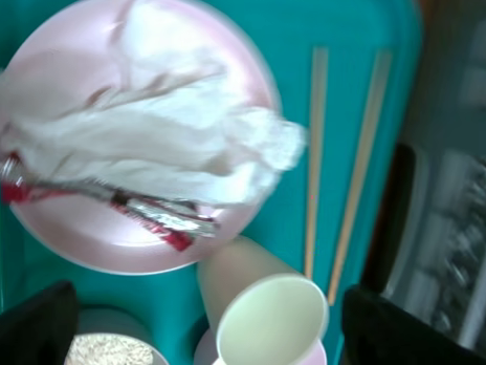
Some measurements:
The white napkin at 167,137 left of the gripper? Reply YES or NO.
YES
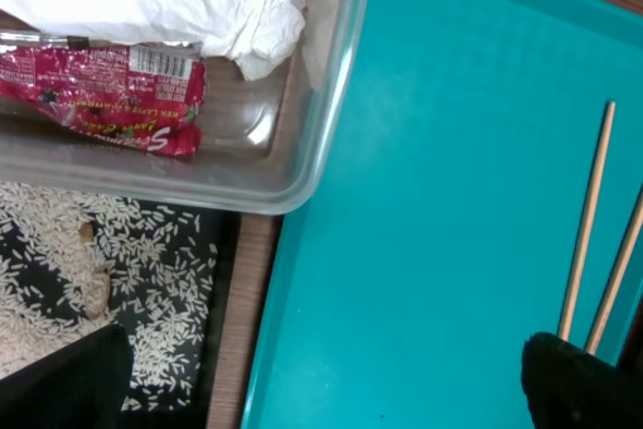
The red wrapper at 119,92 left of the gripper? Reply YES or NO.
YES
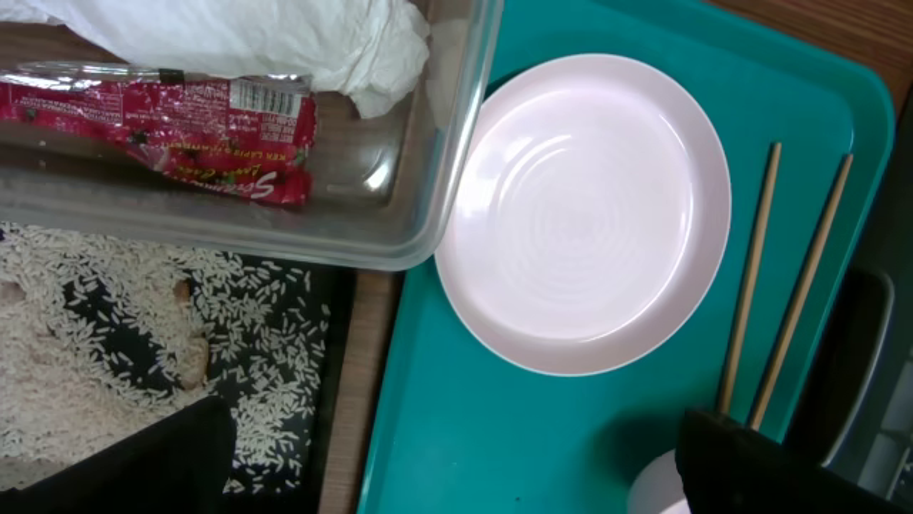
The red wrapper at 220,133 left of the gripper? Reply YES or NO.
YES
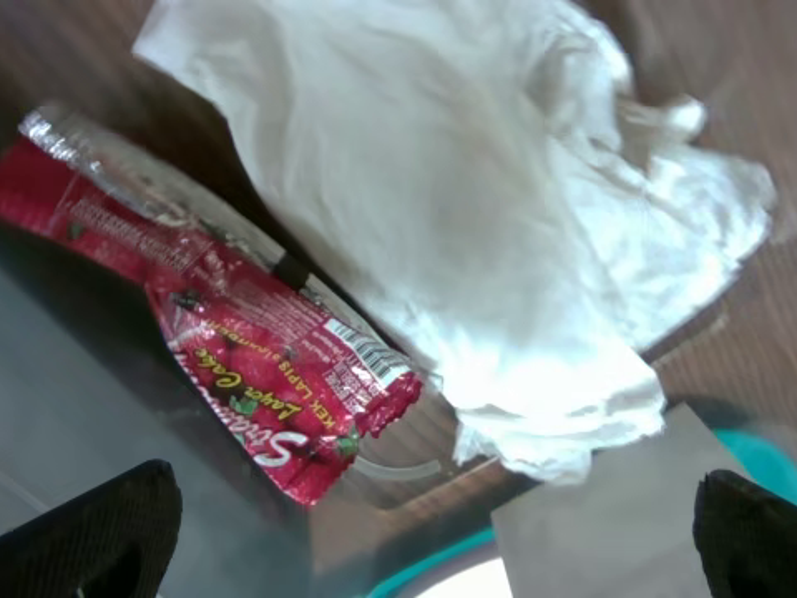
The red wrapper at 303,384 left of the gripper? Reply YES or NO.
YES
